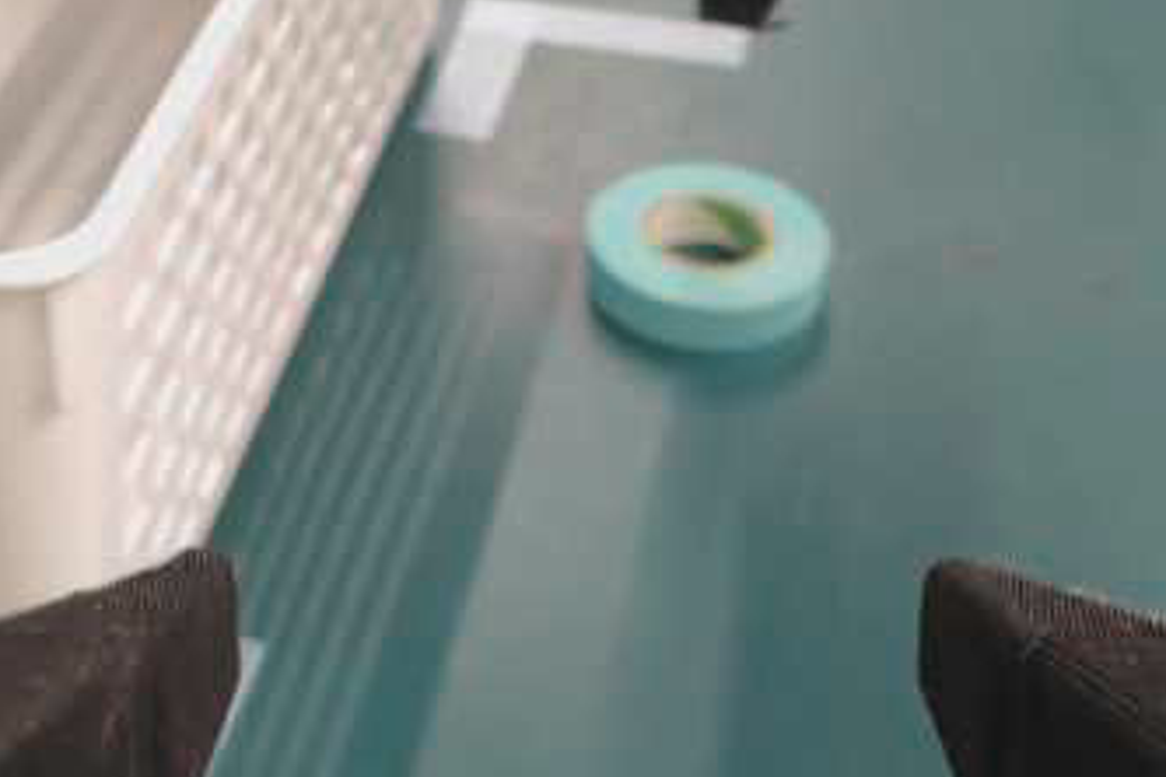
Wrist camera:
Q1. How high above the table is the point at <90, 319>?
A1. Approx. 111 mm.

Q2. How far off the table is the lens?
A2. Approx. 297 mm.

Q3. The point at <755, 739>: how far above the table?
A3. Approx. 0 mm.

